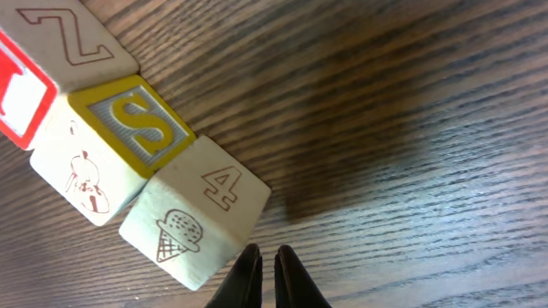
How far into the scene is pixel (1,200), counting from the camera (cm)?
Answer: 15.3 cm.
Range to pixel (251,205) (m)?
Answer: 0.092 m.
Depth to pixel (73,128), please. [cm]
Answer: 7.7 cm.
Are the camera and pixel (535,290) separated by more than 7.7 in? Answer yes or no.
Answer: No.
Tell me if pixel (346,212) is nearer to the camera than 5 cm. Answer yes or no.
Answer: No.
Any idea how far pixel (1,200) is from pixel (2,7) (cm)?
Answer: 12.7 cm.
